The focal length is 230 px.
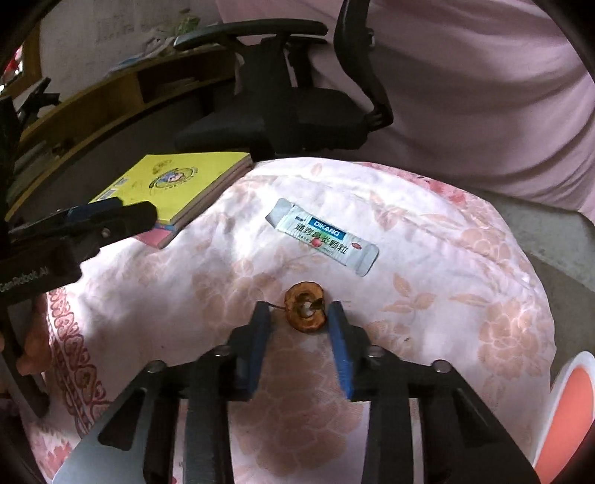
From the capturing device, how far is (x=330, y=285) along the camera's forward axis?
0.437ft

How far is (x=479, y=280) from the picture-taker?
0.386 feet

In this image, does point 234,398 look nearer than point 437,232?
Yes

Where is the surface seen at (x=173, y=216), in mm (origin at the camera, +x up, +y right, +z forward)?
(26, -96, 161)

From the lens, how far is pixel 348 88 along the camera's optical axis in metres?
0.63

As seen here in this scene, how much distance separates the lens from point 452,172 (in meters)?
0.69

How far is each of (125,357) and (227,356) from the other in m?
0.08

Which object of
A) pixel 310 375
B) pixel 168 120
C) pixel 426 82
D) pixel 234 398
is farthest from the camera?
pixel 168 120

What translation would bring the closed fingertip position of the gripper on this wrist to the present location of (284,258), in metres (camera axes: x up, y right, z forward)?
(0.030, -0.008, 0.017)

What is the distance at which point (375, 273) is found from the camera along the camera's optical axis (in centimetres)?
13.5

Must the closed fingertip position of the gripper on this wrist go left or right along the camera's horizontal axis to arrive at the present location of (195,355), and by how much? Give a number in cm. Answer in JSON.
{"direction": "left", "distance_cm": 5.3}

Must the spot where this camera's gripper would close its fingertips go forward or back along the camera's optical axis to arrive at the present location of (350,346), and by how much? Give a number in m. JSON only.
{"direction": "back", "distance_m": 0.048}

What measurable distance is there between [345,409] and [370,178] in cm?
15.8

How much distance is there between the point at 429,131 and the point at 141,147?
1.14 meters

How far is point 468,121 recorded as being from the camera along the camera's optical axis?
53.0 cm

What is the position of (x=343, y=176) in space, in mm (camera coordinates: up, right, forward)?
(58, 39, 175)

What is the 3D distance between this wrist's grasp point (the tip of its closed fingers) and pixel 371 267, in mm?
53

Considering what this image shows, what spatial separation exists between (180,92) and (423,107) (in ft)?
2.74

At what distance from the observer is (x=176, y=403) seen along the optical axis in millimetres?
59

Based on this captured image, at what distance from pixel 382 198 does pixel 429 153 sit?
76.1 cm

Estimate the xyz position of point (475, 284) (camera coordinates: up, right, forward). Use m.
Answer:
(-0.024, 0.121, 0.118)

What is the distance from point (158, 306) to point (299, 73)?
2.826 ft

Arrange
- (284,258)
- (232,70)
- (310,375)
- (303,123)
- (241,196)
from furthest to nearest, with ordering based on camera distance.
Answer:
(232,70) > (303,123) > (241,196) > (284,258) > (310,375)

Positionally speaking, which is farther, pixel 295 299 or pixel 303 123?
pixel 303 123

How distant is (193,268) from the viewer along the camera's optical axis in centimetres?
14.1

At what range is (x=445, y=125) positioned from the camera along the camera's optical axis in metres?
0.59

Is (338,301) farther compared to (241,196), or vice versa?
(241,196)
